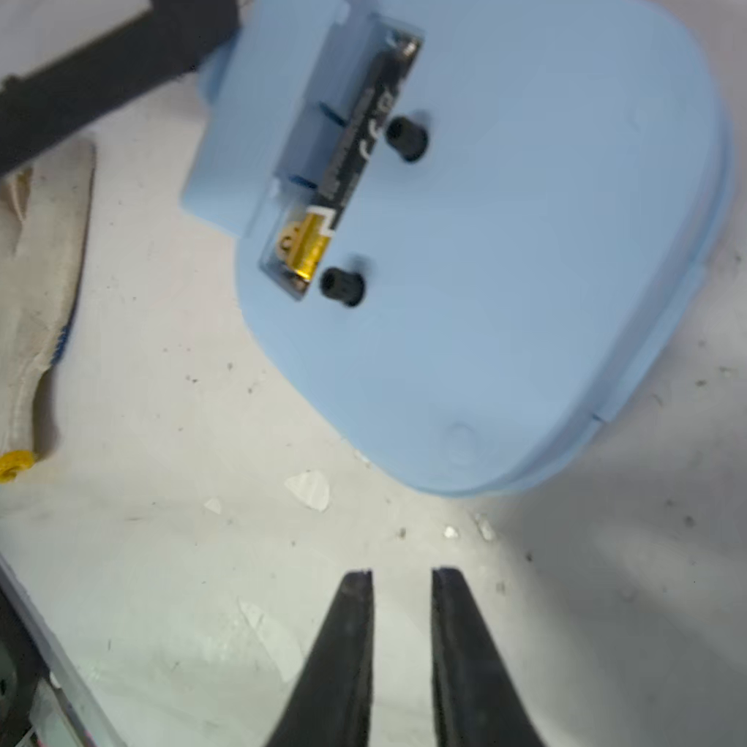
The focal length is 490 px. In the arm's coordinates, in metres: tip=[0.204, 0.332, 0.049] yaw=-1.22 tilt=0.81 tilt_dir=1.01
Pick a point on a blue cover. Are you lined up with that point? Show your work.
Blue cover: pixel (530, 248)
Going straight down, the gripper lands at: (471, 551)
Error right in the image ≈ 0.030 m
Error up in the image ≈ 0.058 m
Image right, in the arm's axes = (cos(yaw), sin(yaw)) = (cos(-1.22), sin(-1.22)) = (0.344, -0.939)
Image up, in the arm's axes = (-sin(yaw), cos(yaw)) = (0.939, 0.344)
Move = error right × image right + error up × image up = 0.030 × (0.344, -0.939) + 0.058 × (0.939, 0.344) = (0.065, -0.008) m
New position = tip + move = (0.204, 0.332) + (0.065, -0.008) = (0.269, 0.324) m
Distance to move = √(0.065² + (-0.008)²) = 0.065 m
Lined up (within 0.02 m)? 0.065 ≥ 0.02, so no
